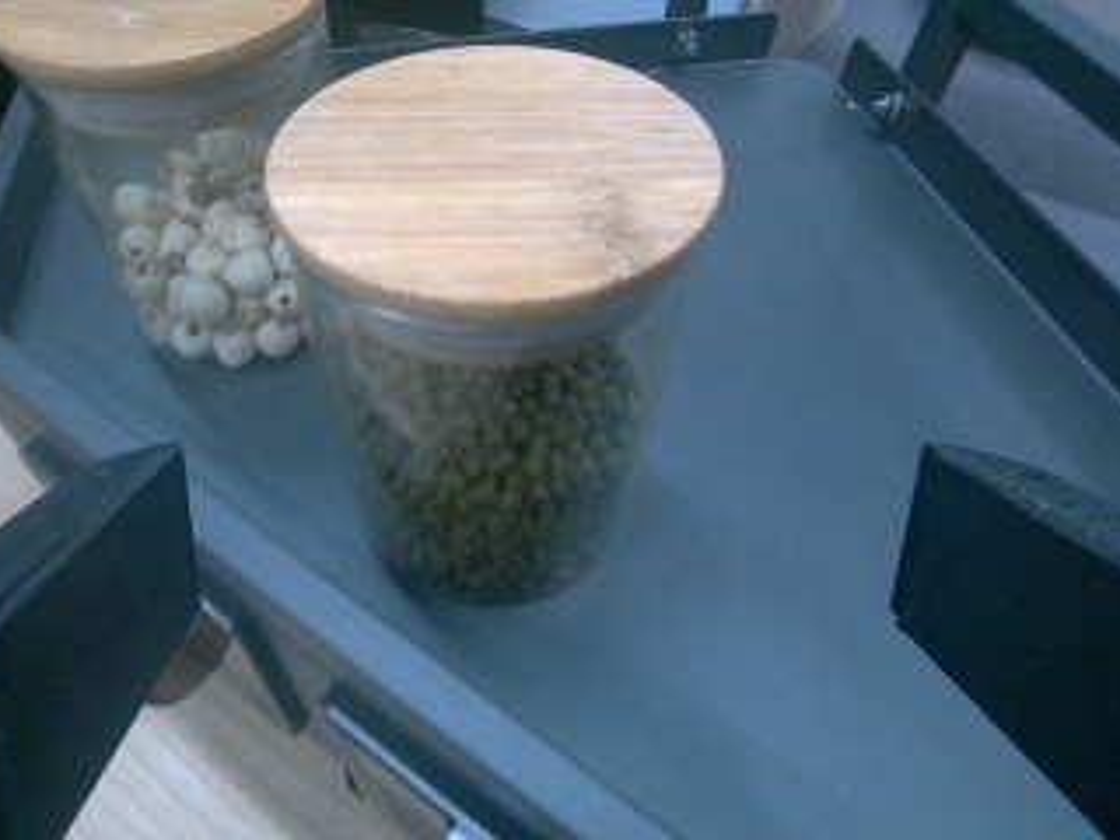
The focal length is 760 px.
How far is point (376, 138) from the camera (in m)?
0.107
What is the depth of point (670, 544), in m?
0.158
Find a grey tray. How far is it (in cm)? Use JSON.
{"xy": [705, 701], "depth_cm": 13.8}
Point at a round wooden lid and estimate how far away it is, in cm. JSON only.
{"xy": [491, 176], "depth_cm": 10.1}
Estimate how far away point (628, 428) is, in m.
0.120
